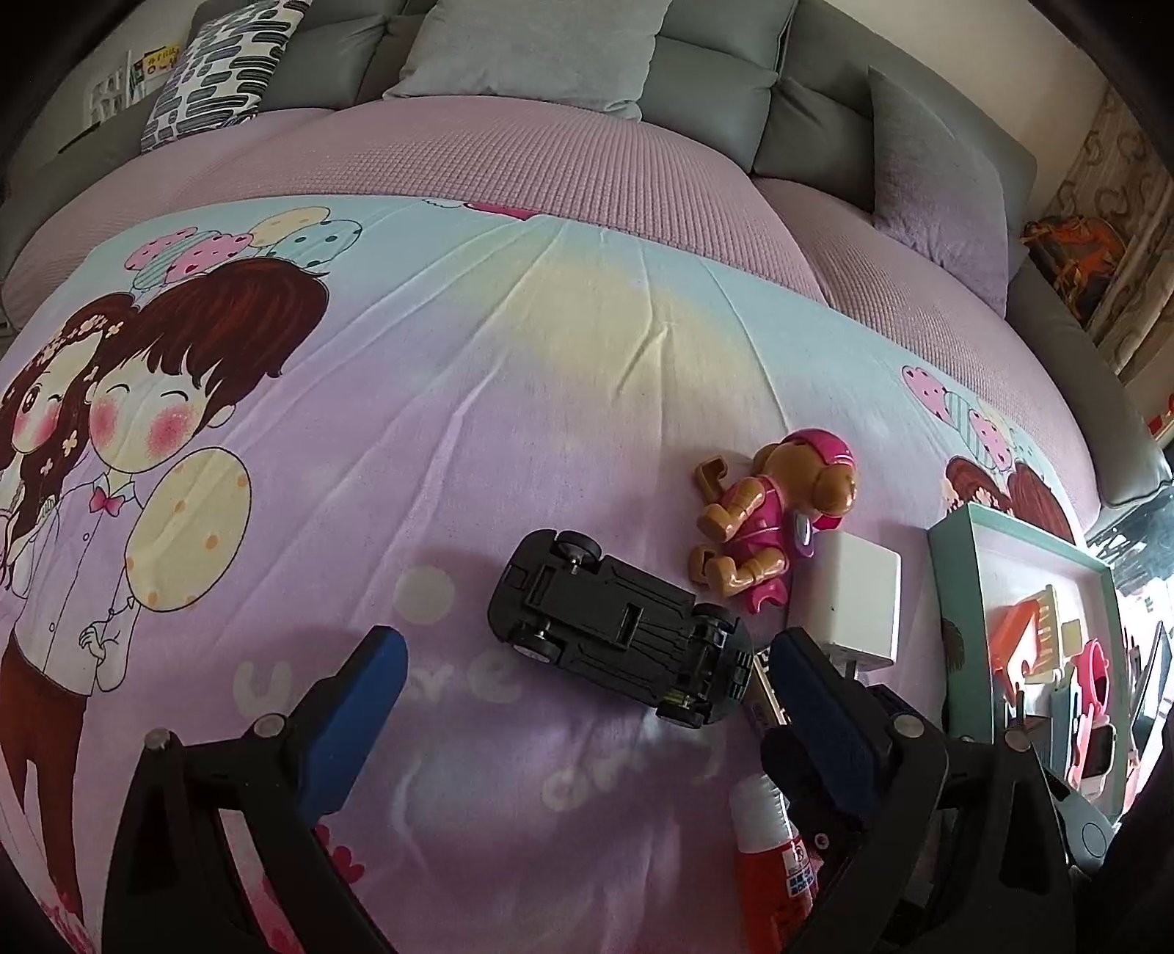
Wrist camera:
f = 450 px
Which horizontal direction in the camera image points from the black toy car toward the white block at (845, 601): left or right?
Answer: right
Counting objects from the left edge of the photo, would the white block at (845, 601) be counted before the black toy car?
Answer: no
